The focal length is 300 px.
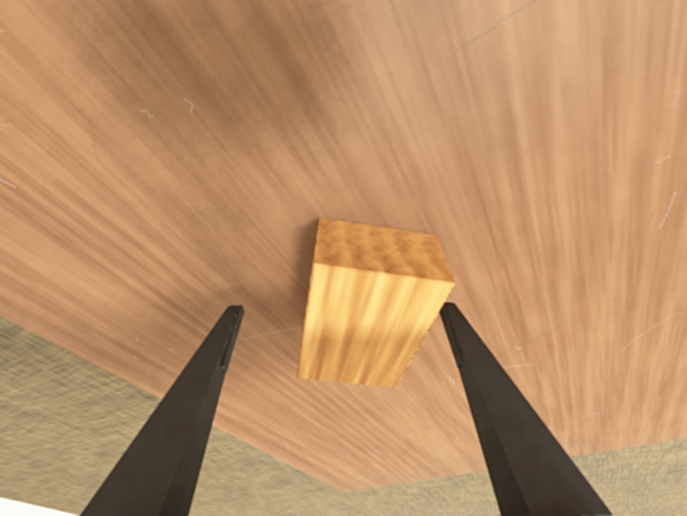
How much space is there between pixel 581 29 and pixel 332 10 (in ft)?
0.23

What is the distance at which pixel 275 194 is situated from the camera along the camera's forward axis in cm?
11.8

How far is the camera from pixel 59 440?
0.900ft

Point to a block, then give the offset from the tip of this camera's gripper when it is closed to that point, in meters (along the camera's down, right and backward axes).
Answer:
[369, 302], offset (-0.006, 0.011, 0.026)

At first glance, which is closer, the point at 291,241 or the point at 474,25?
the point at 474,25

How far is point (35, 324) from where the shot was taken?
0.17m

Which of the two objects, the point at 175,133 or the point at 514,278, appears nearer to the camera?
the point at 175,133

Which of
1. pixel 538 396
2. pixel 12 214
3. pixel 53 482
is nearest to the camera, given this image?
pixel 12 214

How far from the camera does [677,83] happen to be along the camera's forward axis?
9.4cm

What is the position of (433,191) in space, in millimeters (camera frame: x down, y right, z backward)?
(-26, 35, -117)

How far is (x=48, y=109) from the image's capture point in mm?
99

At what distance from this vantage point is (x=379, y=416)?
0.24m

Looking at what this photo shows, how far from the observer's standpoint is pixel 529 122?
10.1 cm

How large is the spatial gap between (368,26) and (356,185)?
4.8 centimetres

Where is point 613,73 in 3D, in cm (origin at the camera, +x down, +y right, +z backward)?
(-5.6, 8.3, -9.2)

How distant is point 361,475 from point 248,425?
0.535 ft

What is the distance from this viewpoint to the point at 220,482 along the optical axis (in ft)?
1.15

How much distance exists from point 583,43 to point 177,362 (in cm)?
24.3
